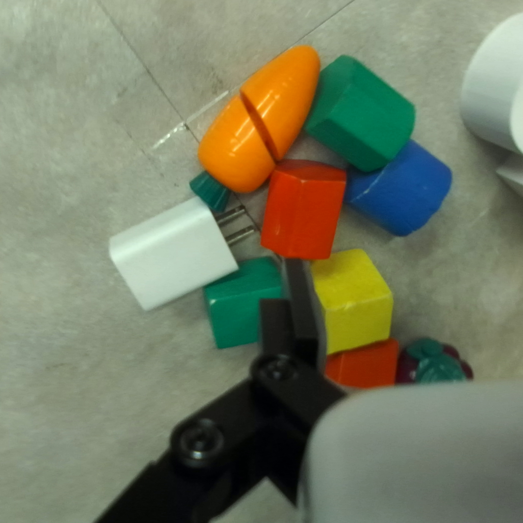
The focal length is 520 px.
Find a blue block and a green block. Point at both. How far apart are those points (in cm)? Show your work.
Blue block: pixel (402, 190), depth ≈ 25.2 cm
Green block: pixel (242, 305), depth ≈ 26.1 cm
Difference across the image ≈ 9.6 cm
Depth difference = 26.1 - 25.2 = 0.9 cm
Total distance = √(difference across the image² + depth difference²) = √(9.6² + 0.9²) = 9.6 cm
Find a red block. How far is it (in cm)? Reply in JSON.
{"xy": [303, 207], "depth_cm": 24.1}
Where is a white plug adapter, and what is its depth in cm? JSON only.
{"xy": [172, 254], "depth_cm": 24.9}
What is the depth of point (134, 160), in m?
0.250
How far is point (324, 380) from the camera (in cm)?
10.4
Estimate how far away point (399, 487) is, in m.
0.068
